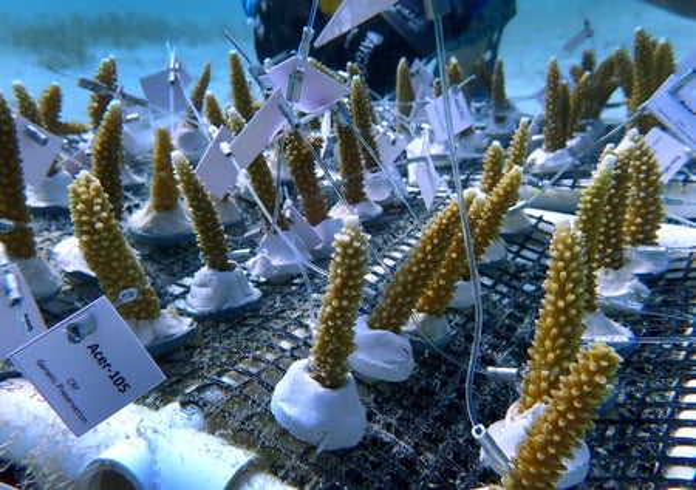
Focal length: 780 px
**Which lies at the greater depth: the white plastic tag at (88, 367) or pixel (242, 350)?
[1] the white plastic tag at (88, 367)
[2] pixel (242, 350)**
2

**Which lies at the greater depth: pixel (5, 132) or pixel (68, 333)?
[1] pixel (5, 132)
[2] pixel (68, 333)**
1

**Which lies at the greater depth: the staghorn coral fragment at (557, 319) or pixel (638, 394)?
[1] pixel (638, 394)
[2] the staghorn coral fragment at (557, 319)**
1

**Compute the norm of the vector from the white plastic tag at (88, 367) to pixel (242, 350).
[1] 18.1 centimeters
[2] 8.9 centimeters
[3] 4.4 centimeters
[4] 2.1 centimeters**
2

**Between pixel (68, 333) and the staghorn coral fragment at (557, 319), how far is it?
[1] 55.4 centimeters
[2] 8.9 centimeters
[3] 30.1 centimeters
[4] 16.3 centimeters**
4

